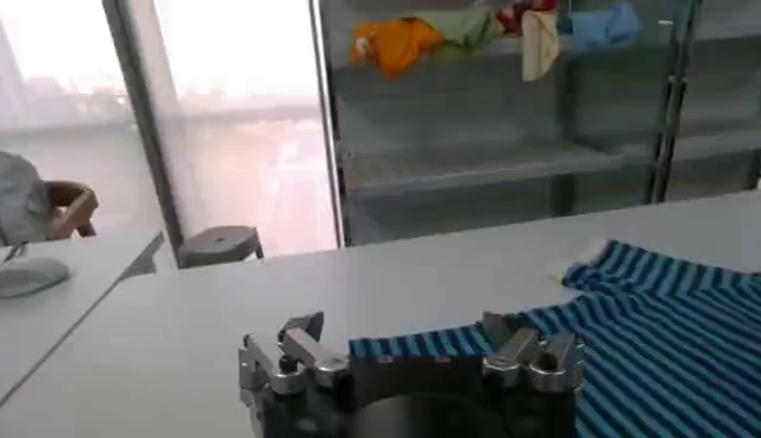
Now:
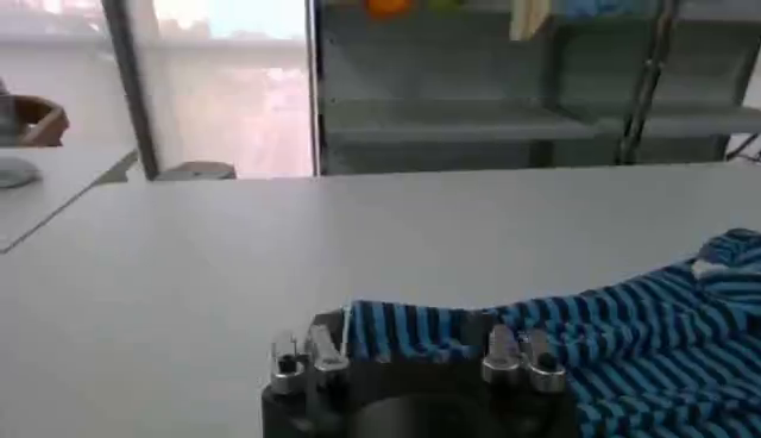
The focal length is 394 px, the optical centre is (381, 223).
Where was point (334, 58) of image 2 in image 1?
[348, 115]
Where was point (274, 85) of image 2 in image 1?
[290, 143]
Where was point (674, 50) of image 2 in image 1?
[691, 70]
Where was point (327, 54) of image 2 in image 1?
[341, 112]
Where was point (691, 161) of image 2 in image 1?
[726, 178]
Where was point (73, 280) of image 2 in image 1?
[100, 405]
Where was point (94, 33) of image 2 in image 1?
[120, 112]
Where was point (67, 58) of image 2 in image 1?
[95, 139]
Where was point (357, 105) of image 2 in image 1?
[374, 156]
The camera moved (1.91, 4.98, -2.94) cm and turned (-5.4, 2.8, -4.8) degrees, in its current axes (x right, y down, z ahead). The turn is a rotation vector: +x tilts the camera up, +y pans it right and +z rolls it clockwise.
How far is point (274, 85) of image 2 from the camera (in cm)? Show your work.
Match in image 1: (290, 143)
Lens distortion: small
Without the rotation = (290, 143) rotated by (5.4, -2.8, 4.8) degrees = (276, 94)
Parallax in y = 94 - 85 = 9 px, too small to triangulate
Estimated depth ≈ 156.2 cm
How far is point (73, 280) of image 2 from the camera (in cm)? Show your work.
Match in image 1: (100, 405)
Lens distortion: small
Without the rotation = (100, 405) rotated by (5.4, -2.8, 4.8) degrees = (68, 343)
Parallax in y = 343 - 280 = 63 px
Pixels from centre = 343 - 223 = 120 px
Depth = (focal length · move down - pixels from centre · move ahead) / parallax = (394 · 4.98 - 120 · (-2.94)) / 63 = (1962.12 - (-352.8)) / 63 = 2314.92 / 63 = 36.7 cm
